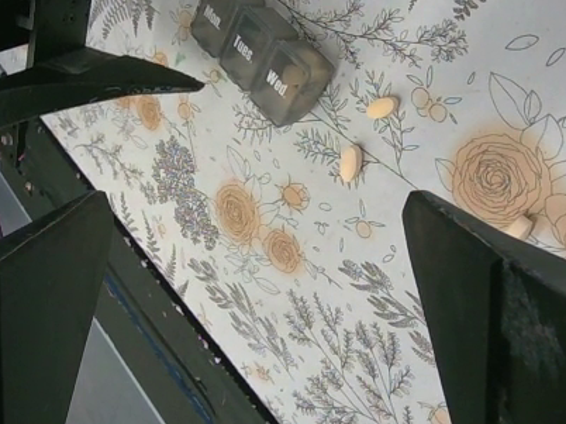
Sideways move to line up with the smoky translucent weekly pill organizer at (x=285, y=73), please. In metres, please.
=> 0.014 m right
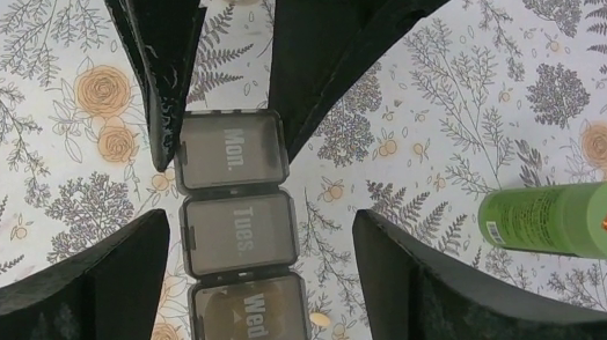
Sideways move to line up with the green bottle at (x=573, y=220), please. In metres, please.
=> 0.196 m right
